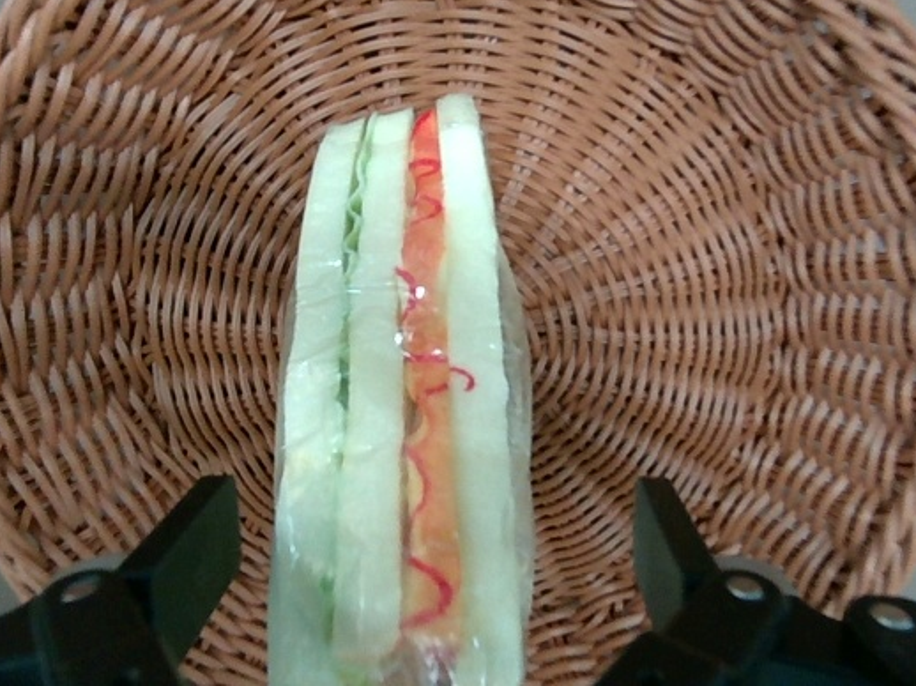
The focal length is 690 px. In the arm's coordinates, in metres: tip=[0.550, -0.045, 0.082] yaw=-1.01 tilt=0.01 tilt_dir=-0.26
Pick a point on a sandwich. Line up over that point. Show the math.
Sandwich: pixel (400, 402)
Going straight down, the gripper lands at: (441, 490)
Error right in the picture: about -0.006 m
Error up in the picture: about 0.028 m
Picture right, in the arm's axes = (cos(yaw), sin(yaw)) = (cos(-1.01), sin(-1.01)) = (0.532, -0.847)
Picture up, in the arm's axes = (-sin(yaw), cos(yaw)) = (0.847, 0.532)
Move = error right * picture right + error up * picture up = -0.006 * (0.532, -0.847) + 0.028 * (0.847, 0.532) = (0.021, 0.020) m
Target = tip + move = (0.550, -0.045) + (0.021, 0.020) = (0.571, -0.025) m
Length of the move = sqrt(0.021^2 + 0.020^2) = 0.029 m
Already lined up (within 0.02 m)? 0.029 >= 0.02, so no
